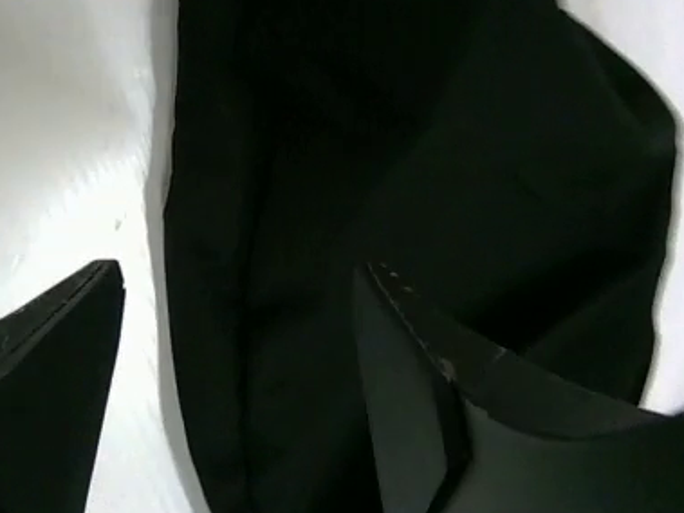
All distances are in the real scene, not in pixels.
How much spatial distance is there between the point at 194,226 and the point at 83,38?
6.2 centimetres

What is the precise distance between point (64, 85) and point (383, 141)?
0.102 metres

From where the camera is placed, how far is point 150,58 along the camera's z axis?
0.602 ft

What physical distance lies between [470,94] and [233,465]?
0.486ft

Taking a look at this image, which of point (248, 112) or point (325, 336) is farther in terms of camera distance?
point (325, 336)

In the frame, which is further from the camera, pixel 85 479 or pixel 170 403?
pixel 170 403

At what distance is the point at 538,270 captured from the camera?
0.298m

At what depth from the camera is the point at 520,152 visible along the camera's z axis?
0.880ft

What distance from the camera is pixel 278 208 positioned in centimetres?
21.9

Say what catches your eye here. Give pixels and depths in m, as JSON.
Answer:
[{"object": "fabric", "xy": [378, 172], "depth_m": 0.232}]

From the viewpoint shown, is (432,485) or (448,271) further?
(448,271)

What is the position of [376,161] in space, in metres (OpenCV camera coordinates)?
(0.011, -0.031, 0.230)

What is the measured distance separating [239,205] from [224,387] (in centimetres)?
6.2

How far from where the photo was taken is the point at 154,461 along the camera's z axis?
23.1 centimetres

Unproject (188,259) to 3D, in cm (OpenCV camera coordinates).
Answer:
(-4.6, 0.1, 21.0)

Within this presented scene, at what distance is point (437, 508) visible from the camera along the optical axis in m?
0.089

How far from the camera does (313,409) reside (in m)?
0.250

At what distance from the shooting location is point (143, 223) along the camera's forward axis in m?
0.199
